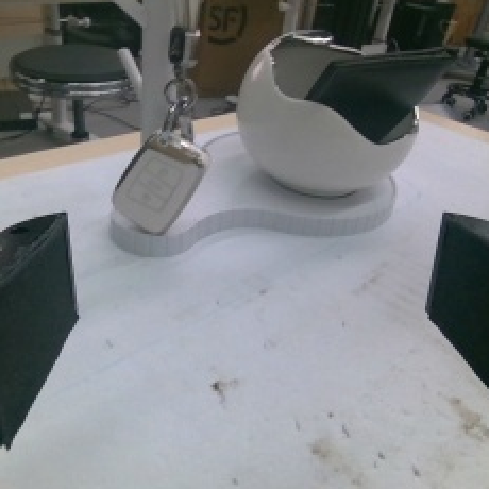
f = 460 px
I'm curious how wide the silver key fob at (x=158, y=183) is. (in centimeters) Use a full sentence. The silver key fob at (x=158, y=183) is roughly 4.0 cm across.
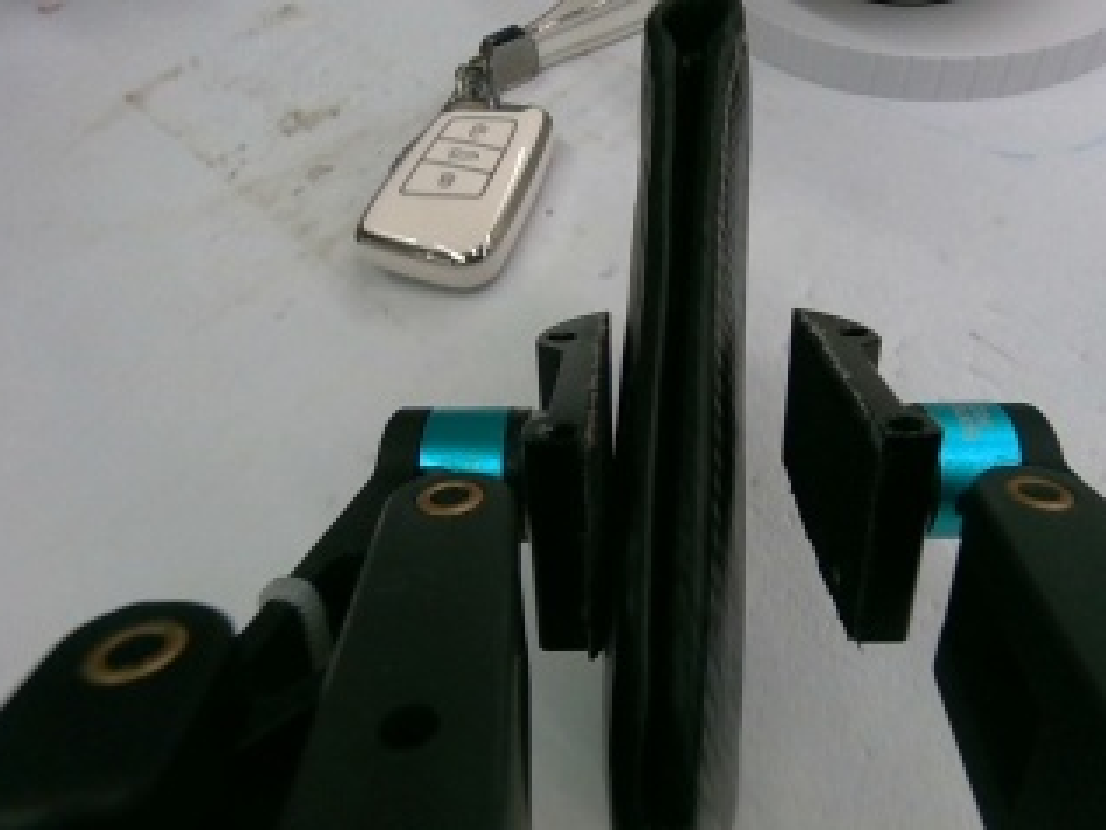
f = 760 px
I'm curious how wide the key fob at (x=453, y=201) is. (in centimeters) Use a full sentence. The key fob at (x=453, y=201) is roughly 4.0 cm across.
